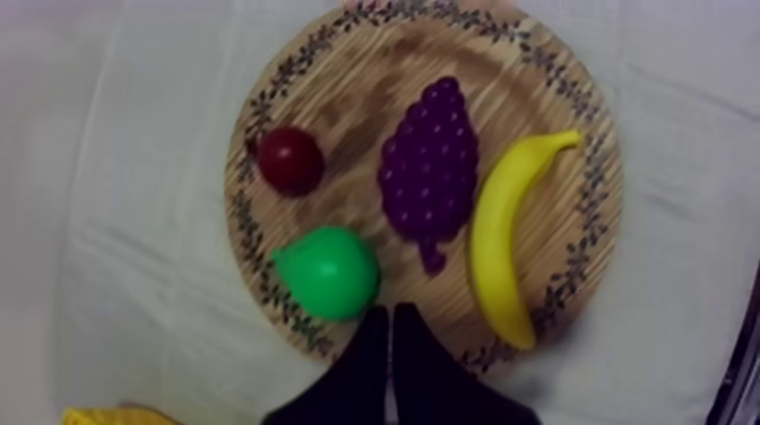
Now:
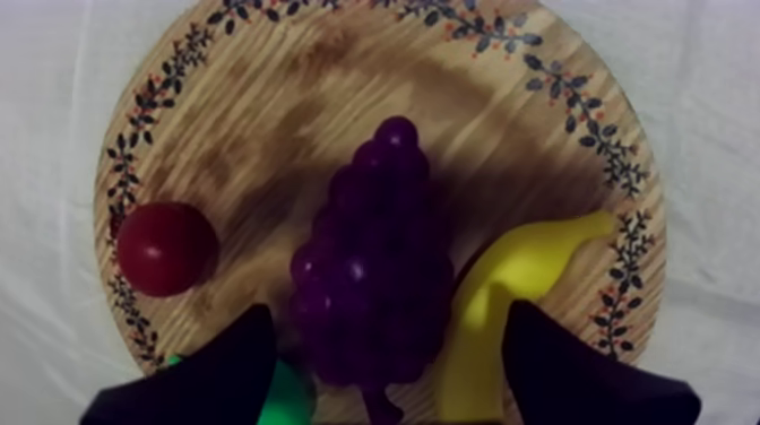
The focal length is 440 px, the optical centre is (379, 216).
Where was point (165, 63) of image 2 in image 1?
[302, 47]
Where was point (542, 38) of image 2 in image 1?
[529, 34]
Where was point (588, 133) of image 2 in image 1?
[560, 86]
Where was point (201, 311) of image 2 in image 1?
[302, 217]
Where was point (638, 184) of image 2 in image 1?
[595, 115]
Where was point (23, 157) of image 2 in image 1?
[166, 113]
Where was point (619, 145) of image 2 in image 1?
[580, 92]
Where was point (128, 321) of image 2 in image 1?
[240, 227]
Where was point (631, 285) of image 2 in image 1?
[599, 182]
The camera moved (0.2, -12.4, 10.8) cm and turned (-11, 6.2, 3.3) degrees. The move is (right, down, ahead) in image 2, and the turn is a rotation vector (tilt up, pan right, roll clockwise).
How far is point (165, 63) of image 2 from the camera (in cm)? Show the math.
Same point in image 1: (302, 47)
Lens distortion: too large to triangulate
Depth ≈ 20.8 cm
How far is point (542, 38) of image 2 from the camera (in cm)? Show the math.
Same point in image 1: (529, 34)
Lens distortion: too large to triangulate
Depth ≈ 17.5 cm
